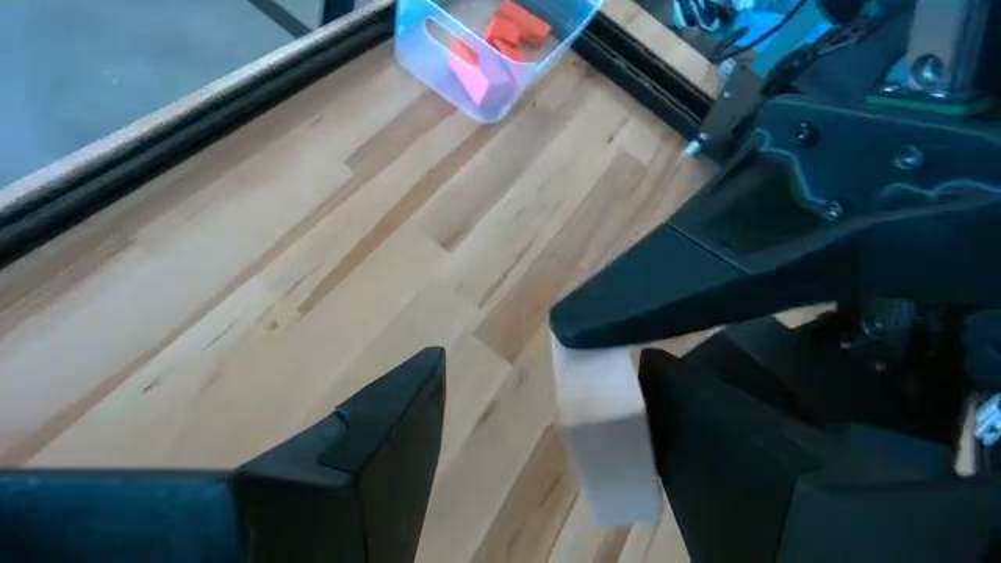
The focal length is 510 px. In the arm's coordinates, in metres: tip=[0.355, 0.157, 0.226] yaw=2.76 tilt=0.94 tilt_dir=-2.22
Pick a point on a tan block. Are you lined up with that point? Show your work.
Tan block: pixel (602, 430)
Going straight down, the gripper lands at: (550, 374)
Offset right in the image ≈ 0.005 m
Offset up in the image ≈ -0.015 m
Image right, in the arm's axes = (cos(yaw), sin(yaw)) = (cos(2.76), sin(2.76)) = (-0.928, 0.372)
Image up, in the arm's axes = (-sin(yaw), cos(yaw)) = (-0.372, -0.928)
Move = offset right × image right + offset up × image up = 0.005 × (-0.928, 0.372) + (-0.015) × (-0.372, -0.928) = (0.001, 0.016) m
Target = tip + move = (0.355, 0.157) + (0.001, 0.016) = (0.356, 0.173) m
Length of the move = √(0.001² + 0.016²) = 0.016 m
Lined up (within 0.02 m)? 0.016 < 0.02, so yes
